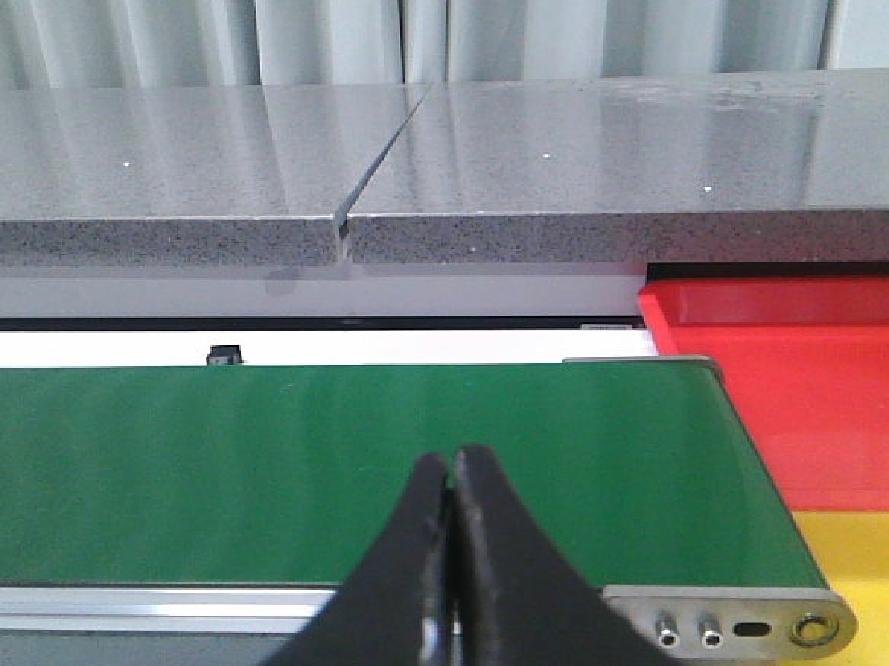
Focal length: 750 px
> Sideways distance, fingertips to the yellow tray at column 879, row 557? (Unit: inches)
I'd say 7.3 in to the right.
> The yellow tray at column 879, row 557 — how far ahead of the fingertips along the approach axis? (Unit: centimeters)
Still 17.5 cm.
